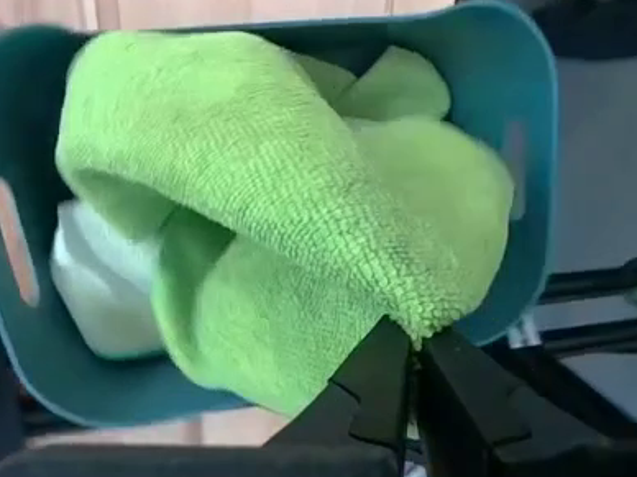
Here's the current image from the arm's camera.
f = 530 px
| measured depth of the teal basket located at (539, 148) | 0.284m |
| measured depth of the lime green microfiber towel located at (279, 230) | 0.118m |
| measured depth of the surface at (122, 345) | 0.288m |
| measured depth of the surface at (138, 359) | 0.294m |
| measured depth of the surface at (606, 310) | 0.464m |
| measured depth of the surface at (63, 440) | 0.365m |
